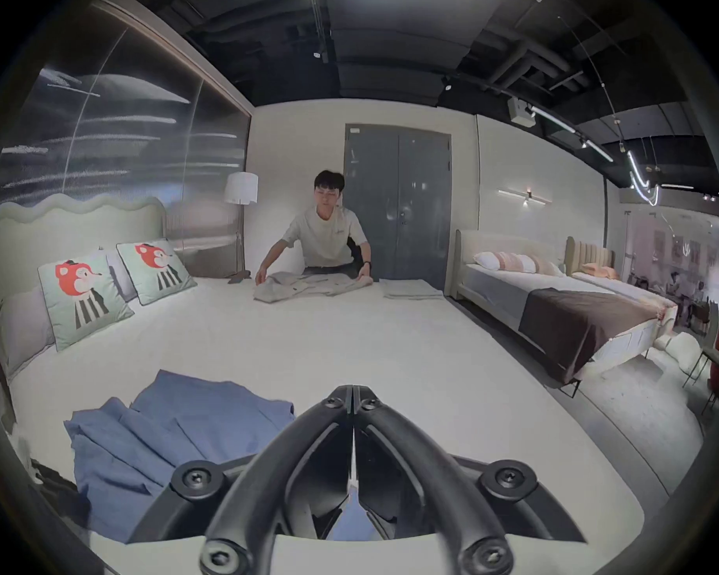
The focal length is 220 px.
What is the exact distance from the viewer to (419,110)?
2.39 m

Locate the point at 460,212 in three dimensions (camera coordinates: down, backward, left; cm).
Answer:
(-103.7, -274.8, -138.0)

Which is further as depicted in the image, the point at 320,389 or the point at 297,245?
the point at 297,245

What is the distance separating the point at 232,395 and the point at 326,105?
340.1 cm

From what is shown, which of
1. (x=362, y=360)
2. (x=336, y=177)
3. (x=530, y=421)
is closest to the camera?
(x=530, y=421)

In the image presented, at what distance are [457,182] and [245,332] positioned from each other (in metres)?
3.08

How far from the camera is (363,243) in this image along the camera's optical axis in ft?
5.12

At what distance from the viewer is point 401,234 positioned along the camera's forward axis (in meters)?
2.83

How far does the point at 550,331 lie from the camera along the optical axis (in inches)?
43.51

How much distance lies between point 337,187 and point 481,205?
2.32 meters

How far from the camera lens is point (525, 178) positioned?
2559 mm

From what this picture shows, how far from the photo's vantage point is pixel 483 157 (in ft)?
8.29

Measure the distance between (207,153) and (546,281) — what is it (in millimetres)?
3809

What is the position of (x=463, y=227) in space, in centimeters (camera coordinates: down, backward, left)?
(-82.9, -279.8, -143.4)

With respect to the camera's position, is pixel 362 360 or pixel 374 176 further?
pixel 374 176

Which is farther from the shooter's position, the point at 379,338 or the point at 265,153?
the point at 265,153

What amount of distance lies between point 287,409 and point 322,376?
0.12 m

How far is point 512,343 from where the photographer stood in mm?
1593

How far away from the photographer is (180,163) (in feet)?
4.48

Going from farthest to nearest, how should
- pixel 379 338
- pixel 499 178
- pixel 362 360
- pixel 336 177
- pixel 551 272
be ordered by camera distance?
pixel 499 178
pixel 551 272
pixel 336 177
pixel 379 338
pixel 362 360

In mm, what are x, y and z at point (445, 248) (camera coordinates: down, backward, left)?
(-530, -2875, -1174)

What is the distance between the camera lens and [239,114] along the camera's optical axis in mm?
2107

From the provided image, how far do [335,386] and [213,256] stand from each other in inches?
92.56
